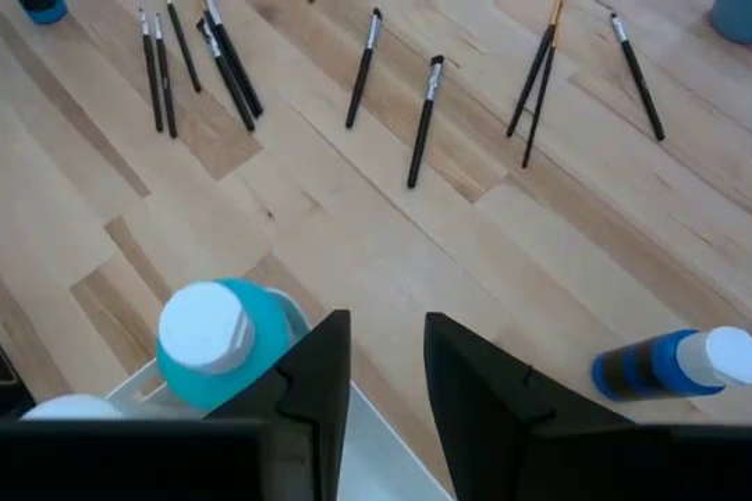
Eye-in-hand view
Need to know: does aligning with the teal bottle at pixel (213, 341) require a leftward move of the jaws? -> yes
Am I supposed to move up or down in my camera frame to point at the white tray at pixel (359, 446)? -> down
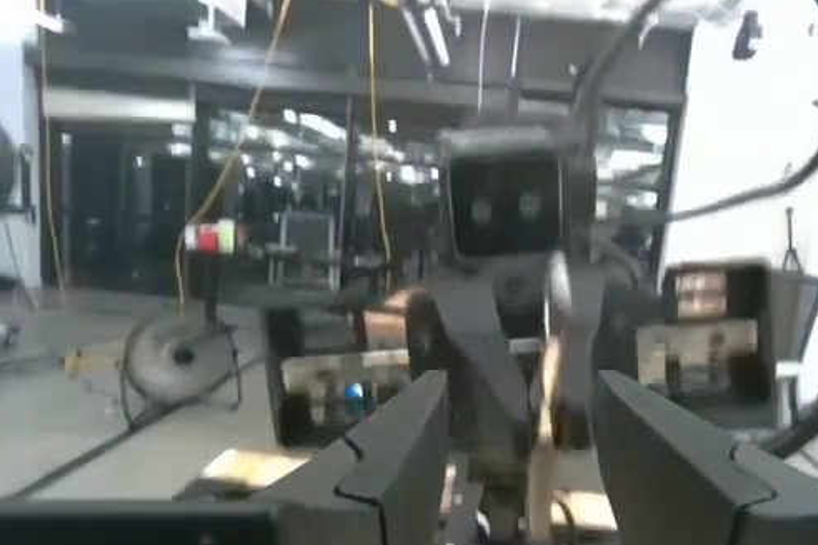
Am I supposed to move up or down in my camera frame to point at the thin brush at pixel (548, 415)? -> down
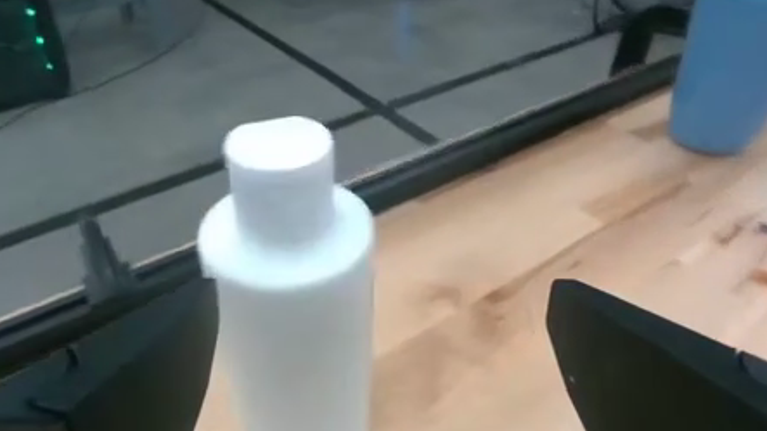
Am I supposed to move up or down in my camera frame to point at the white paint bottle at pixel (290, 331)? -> down
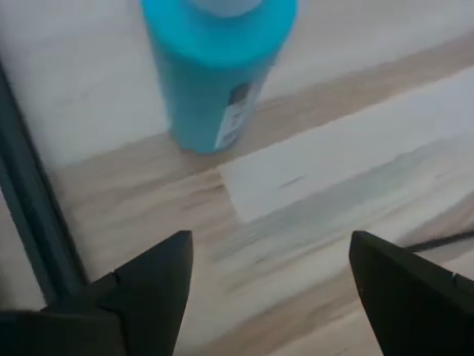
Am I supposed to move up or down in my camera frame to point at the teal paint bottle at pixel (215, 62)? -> up
